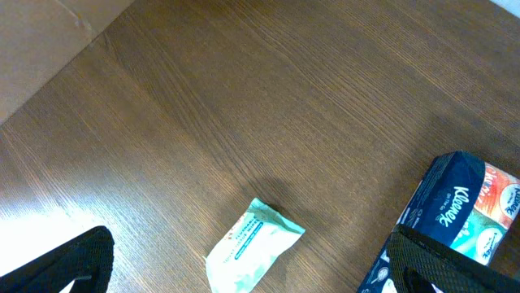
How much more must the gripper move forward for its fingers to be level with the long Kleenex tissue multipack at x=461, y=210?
Still 5.3 inches.

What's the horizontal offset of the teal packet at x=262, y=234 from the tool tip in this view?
Looks like 0.1 inches right.

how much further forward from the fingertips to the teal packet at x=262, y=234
5.8 inches in the pointing direction.

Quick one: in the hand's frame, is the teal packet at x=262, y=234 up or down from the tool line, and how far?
In the gripper frame, the vertical correction needed to align with the teal packet at x=262, y=234 is 5.5 inches down.

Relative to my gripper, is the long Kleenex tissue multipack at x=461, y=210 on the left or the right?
right

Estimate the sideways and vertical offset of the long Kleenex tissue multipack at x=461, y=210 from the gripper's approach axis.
It's 7.8 inches right and 3.8 inches down in the gripper's frame.

